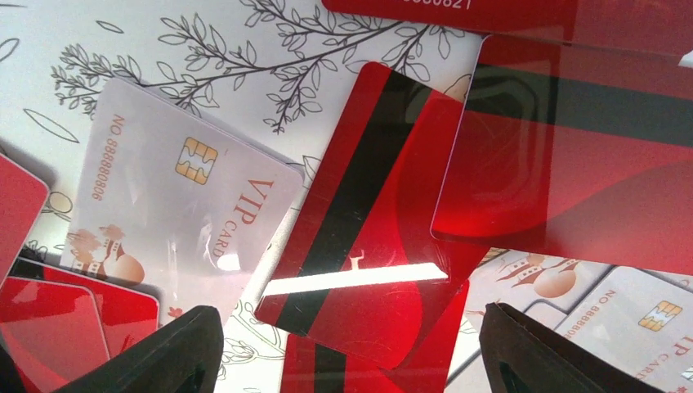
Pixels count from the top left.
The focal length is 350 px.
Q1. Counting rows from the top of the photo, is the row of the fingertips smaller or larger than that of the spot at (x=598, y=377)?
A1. smaller

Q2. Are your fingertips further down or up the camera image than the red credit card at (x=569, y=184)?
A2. down

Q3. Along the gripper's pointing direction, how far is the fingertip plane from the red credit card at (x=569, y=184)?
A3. 1.7 centimetres

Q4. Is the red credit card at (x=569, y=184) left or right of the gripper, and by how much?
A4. right by 5.8 centimetres

